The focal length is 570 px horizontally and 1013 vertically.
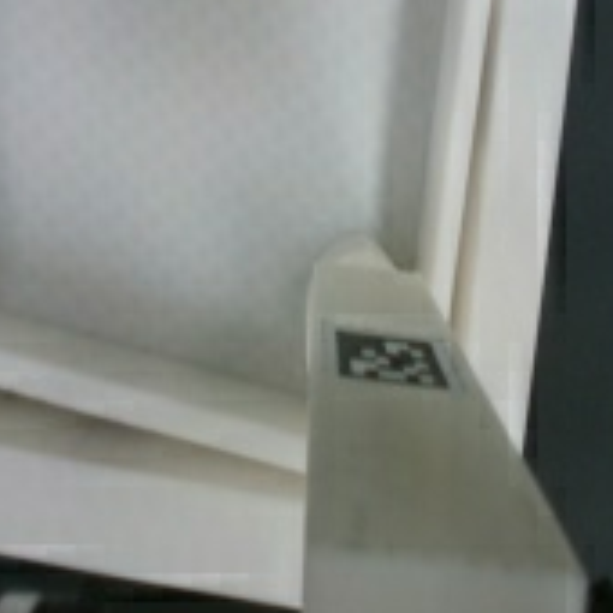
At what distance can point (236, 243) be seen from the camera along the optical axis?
0.198m

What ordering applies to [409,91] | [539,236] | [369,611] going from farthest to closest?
[409,91]
[539,236]
[369,611]

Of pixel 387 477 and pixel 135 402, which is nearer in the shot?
pixel 387 477

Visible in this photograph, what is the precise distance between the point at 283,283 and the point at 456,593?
0.458 feet

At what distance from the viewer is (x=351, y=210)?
7.74 inches

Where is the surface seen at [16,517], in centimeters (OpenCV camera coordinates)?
(-9.1, 3.7, 17.9)

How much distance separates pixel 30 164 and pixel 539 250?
165 millimetres

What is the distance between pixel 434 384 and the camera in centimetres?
10.4

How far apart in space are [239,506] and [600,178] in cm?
13.8

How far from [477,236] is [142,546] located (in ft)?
0.383

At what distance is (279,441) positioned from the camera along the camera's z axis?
6.94 inches

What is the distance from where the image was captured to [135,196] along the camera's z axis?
19.6 centimetres

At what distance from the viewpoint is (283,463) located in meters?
0.177

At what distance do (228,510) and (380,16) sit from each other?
0.103 metres

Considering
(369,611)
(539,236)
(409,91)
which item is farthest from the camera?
(409,91)

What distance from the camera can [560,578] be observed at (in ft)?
0.209

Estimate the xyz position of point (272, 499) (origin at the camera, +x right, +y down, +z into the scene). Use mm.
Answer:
(-11, 34, 179)

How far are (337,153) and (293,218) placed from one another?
0.019 m

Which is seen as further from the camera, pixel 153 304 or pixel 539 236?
pixel 153 304

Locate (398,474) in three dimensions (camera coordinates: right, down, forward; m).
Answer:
(0.013, 0.013, 0.077)

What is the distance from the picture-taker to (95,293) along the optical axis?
0.199m

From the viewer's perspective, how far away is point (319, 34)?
19.1 cm

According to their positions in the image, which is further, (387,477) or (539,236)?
(539,236)
